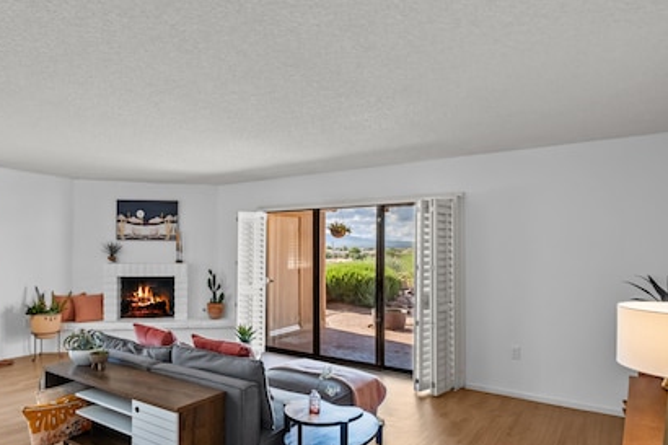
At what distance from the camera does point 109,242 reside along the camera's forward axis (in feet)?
21.3

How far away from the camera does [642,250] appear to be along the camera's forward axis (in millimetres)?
4576

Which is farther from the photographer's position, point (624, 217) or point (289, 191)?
point (289, 191)

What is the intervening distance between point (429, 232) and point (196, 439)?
3.32 m

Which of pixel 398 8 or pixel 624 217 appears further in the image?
pixel 624 217

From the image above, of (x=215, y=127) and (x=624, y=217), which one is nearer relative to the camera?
(x=215, y=127)

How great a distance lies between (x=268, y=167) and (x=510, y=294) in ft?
9.79

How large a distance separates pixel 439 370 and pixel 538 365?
0.93 metres

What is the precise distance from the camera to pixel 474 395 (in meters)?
5.02

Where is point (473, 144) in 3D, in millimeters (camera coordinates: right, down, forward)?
(1283, -732, 4799)

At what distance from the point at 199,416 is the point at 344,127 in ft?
8.43

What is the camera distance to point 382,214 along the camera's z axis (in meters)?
6.01

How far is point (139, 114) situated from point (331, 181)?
3169mm

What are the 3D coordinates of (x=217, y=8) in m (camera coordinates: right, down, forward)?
(-0.51, -0.91, 2.02)

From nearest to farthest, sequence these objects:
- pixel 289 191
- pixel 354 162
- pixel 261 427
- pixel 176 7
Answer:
pixel 176 7, pixel 261 427, pixel 354 162, pixel 289 191

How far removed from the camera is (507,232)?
5.15 m

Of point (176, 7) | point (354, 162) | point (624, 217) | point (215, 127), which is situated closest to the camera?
point (176, 7)

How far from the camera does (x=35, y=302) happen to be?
5.74 m

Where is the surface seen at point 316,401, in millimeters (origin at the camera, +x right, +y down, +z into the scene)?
(-116, 1110, 2902)

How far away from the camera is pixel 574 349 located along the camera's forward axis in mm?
4792

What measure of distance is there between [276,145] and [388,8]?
258 cm

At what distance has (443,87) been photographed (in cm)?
317

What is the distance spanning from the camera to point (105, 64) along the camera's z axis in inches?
99.6
